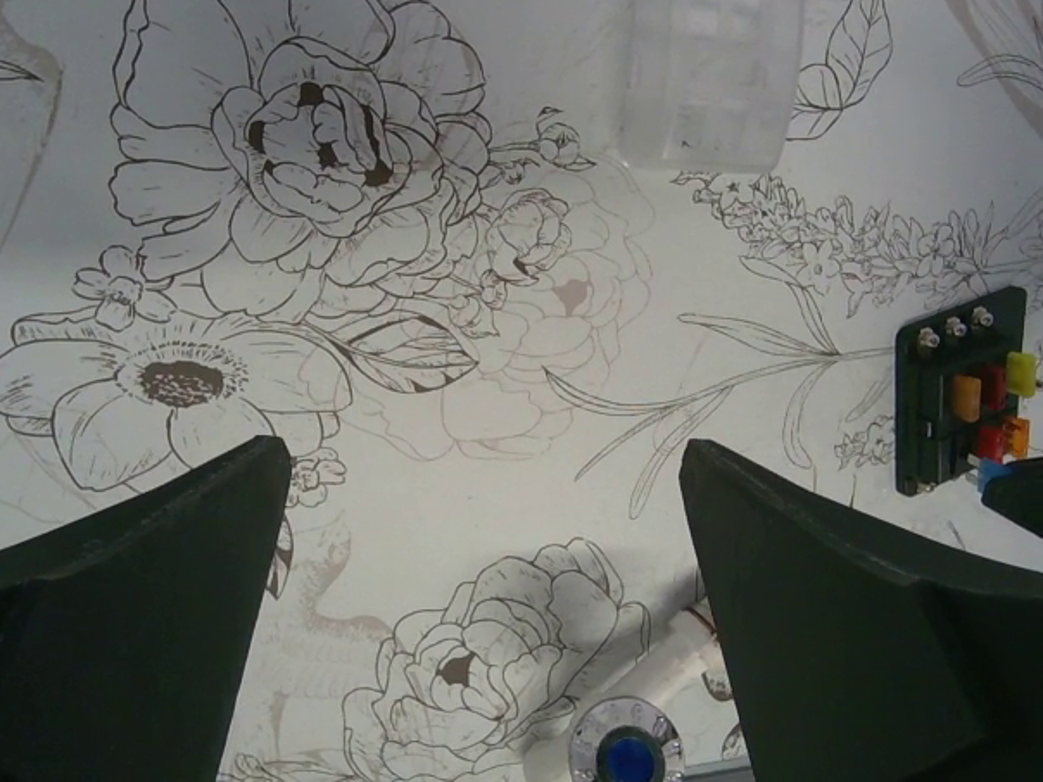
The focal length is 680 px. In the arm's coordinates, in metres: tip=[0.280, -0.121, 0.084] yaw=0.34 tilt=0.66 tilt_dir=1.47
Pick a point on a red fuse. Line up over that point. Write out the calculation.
Red fuse: at (992, 435)
Going straight down, the gripper lands at: (394, 359)
Offset right in the image ≈ 0.251 m
Offset up in the image ≈ -0.049 m
Image right, in the arm's axes = (cos(yaw), sin(yaw)) = (cos(0.34), sin(0.34)) = (0.943, 0.333)
Image up, in the arm's axes = (-sin(yaw), cos(yaw)) = (-0.333, 0.943)
Move = offset right × image right + offset up × image up = 0.251 × (0.943, 0.333) + (-0.049) × (-0.333, 0.943) = (0.253, 0.037) m
Goal = tip + move = (0.280, -0.121) + (0.253, 0.037) = (0.533, -0.084) m
Length of the move = √(0.253² + 0.037²) = 0.256 m
Already lined up (within 0.02 m)? 0.256 ≥ 0.02, so no
